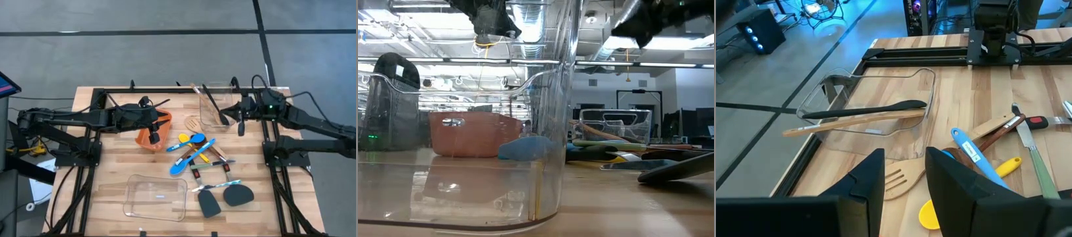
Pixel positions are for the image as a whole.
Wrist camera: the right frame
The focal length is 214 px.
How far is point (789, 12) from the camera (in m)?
3.71
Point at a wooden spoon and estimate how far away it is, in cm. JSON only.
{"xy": [848, 123], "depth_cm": 40.7}
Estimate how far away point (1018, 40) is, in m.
0.59
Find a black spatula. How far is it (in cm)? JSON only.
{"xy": [866, 110], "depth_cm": 44.3}
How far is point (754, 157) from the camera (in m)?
1.71
